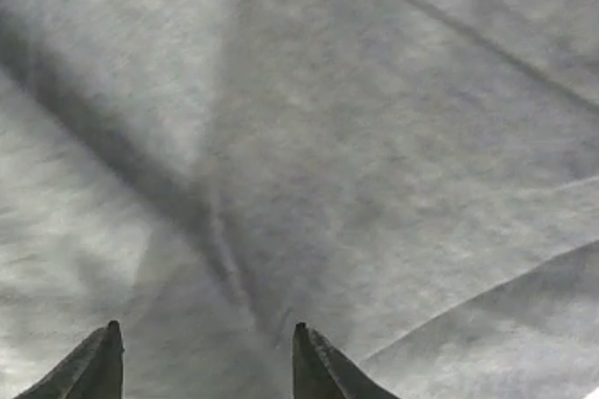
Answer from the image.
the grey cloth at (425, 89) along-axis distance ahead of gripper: 4.0 cm
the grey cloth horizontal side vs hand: Right
